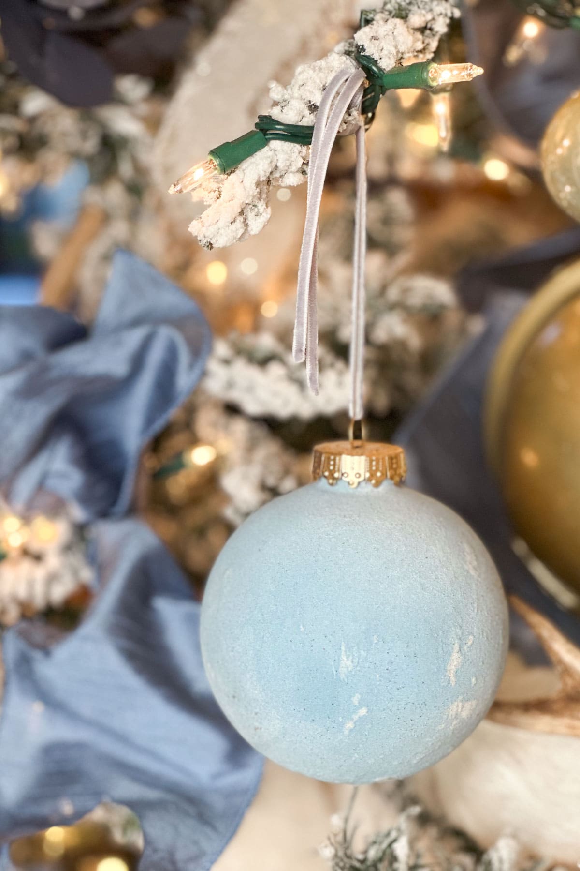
<question>Estimate, in the real 3D scene, the distance from the light blue ball ornament near (355, 624) to the lit light bulb near (442, 118). Roughly is fine.</question>
<answer>0.14 m</answer>
<question>Can you estimate how wide the light blue ball ornament near (355, 624) actually is? Roughly is fine.</question>
<answer>0.08 m</answer>
<question>Quick check: how far is the white velvet ribbon near (308, 253) from the gold ornament cap near (358, 462)? Roughly is fine.</question>
<answer>0.06 m</answer>
<question>Distance of the white velvet ribbon near (308, 253) from the lens? Roughly is fine.</question>
<answer>0.29 m</answer>
